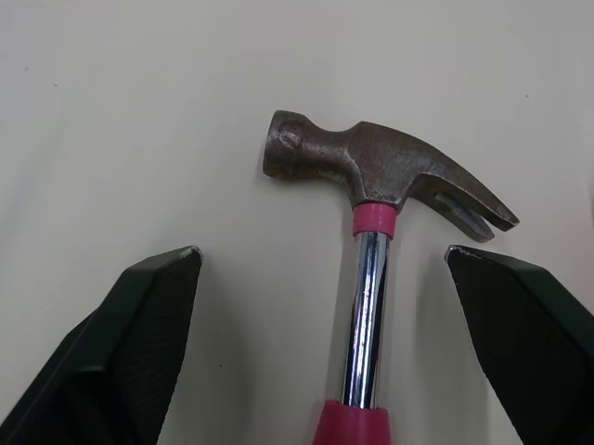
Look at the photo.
The hammer near (380, 171) — depth?

Depth: 105 millimetres.

From this vantage point, how far off is the surface at (405, 218)?

Around 117 millimetres.

Which is the more distant of the surface at (331, 221) and the surface at (465, 256)?

The surface at (331, 221) is farther.

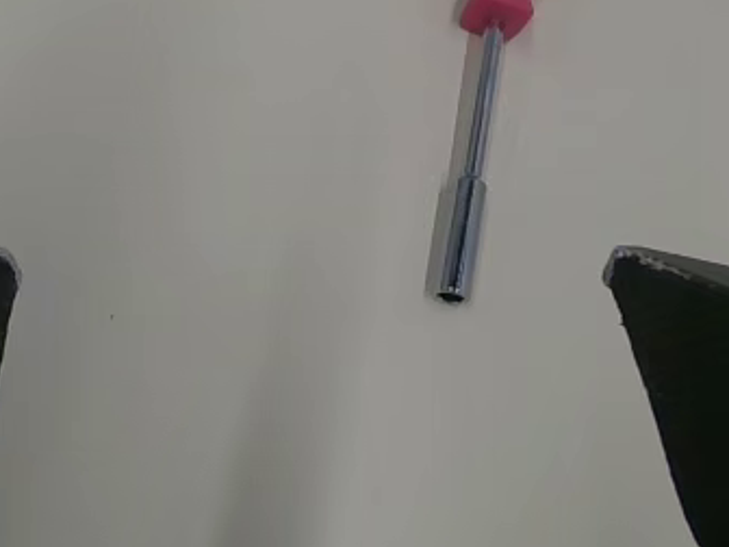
The surface at (42, 126) — depth?

Depth: 193 millimetres.

From this vantage point, how far off is the surface at (118, 509)?

Around 169 millimetres.

Which is the more distant of the pink-handled driver near (495, 42) and the surface at (202, 255)?

The pink-handled driver near (495, 42) is farther.

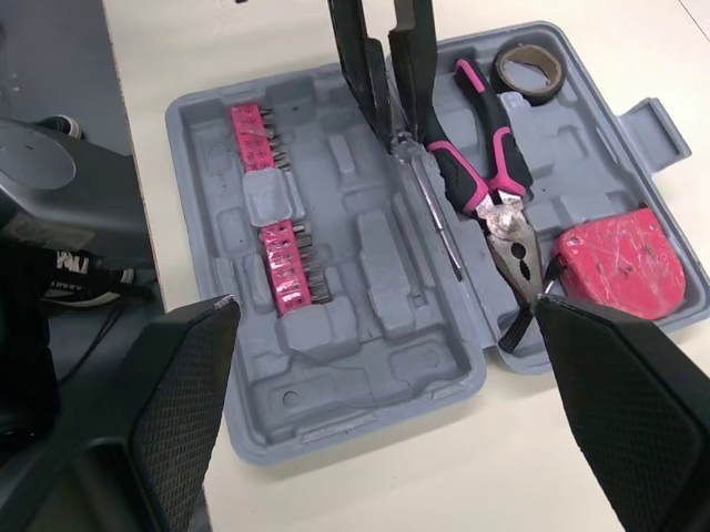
The thin screwdriver near (429, 205) — depth?

Depth: 223 millimetres.

From this vantage point, how far off is the surface at (355, 216)?

Around 227 millimetres.

